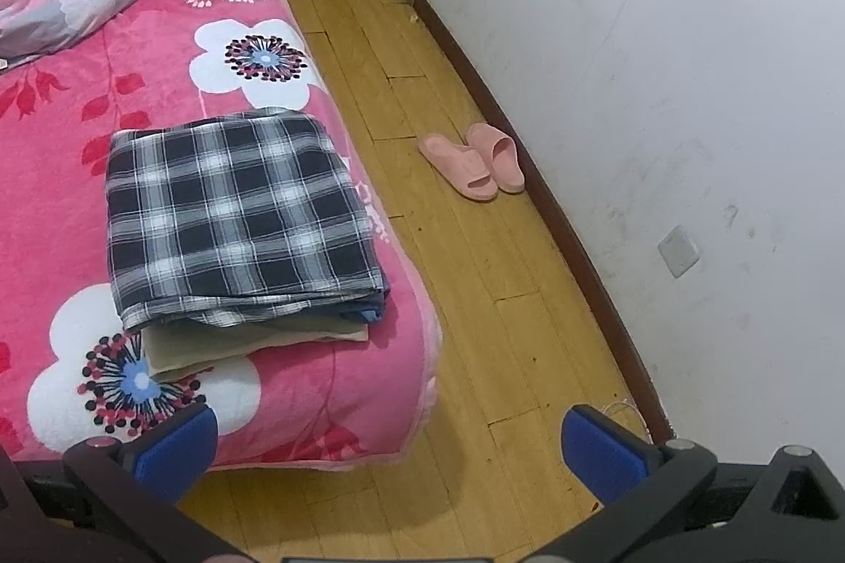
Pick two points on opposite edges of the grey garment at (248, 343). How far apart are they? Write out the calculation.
Actual size ≈ 22.2 cm
Opposite edges: (144, 352), (368, 333)
Size in pixels = √((368 − 144)² + (352 − 333)²) = 225 px
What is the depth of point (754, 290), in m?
0.807
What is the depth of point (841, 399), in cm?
64.4
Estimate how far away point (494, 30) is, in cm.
139.4
